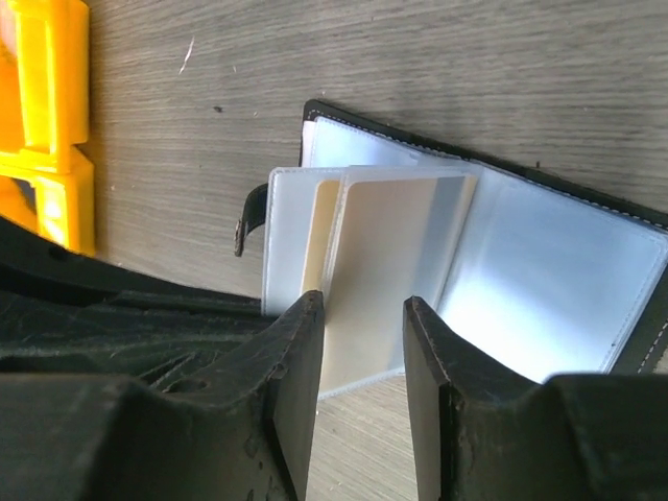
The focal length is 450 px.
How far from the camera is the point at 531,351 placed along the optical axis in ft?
0.53

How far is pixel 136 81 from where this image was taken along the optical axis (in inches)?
11.71

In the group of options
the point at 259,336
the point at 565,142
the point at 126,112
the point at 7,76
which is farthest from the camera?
the point at 7,76

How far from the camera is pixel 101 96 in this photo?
335mm

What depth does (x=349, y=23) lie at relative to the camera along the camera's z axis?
0.18 metres

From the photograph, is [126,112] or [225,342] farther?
[126,112]

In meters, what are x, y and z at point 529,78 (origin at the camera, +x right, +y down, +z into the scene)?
(0.061, -0.054, 0.136)

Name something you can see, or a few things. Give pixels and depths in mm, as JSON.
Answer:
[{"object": "tan credit card", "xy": [387, 252], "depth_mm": 150}]

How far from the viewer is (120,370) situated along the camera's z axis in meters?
0.15

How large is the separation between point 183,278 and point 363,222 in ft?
0.76

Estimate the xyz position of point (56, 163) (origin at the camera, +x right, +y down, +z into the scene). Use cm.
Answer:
(-19.5, -6.2, 33.5)

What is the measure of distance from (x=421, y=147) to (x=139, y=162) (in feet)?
0.76

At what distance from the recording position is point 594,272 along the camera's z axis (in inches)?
5.43

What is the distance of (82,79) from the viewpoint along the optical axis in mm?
327

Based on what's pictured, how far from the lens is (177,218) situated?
314 millimetres

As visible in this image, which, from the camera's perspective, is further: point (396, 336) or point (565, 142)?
point (396, 336)

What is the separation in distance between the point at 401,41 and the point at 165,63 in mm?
166

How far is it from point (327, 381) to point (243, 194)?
0.13 meters
